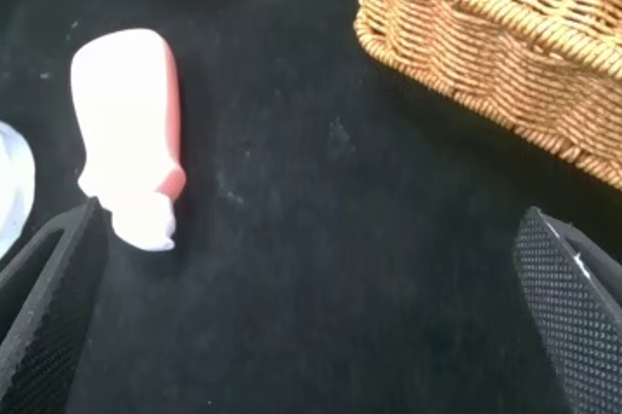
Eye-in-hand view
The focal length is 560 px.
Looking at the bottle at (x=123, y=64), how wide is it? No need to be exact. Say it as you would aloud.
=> Five centimetres
